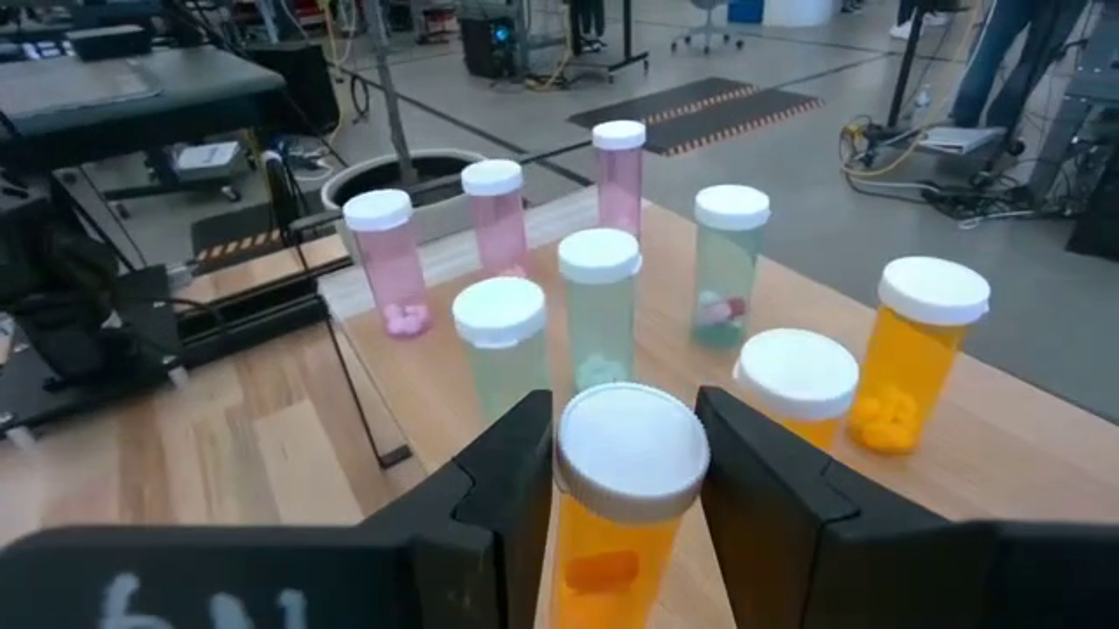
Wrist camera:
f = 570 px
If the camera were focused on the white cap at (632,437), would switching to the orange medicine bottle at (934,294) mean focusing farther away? Yes
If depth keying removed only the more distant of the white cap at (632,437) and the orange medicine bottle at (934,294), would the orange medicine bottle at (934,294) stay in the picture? No
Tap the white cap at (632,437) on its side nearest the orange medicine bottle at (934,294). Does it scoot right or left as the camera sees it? Left
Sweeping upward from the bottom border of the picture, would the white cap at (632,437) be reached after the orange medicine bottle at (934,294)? No
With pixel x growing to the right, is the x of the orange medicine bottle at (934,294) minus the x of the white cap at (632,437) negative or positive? Positive
